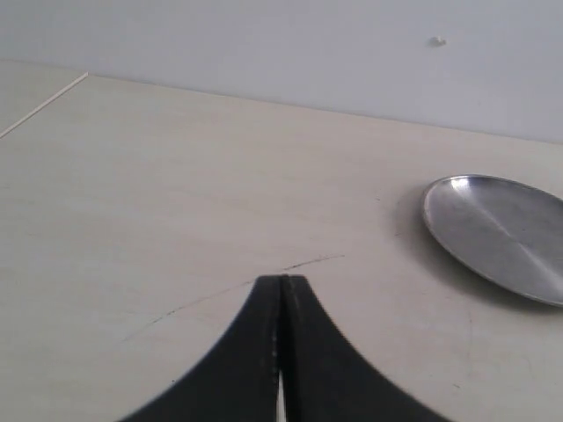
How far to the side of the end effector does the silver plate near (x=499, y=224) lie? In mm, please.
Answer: 237 millimetres to the right
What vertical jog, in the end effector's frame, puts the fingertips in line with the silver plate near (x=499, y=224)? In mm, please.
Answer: 128 millimetres down
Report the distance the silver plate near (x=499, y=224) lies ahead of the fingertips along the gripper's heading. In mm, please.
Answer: approx. 331 millimetres
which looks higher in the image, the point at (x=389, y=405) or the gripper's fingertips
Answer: the gripper's fingertips
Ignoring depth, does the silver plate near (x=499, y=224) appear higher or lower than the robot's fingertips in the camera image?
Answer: higher
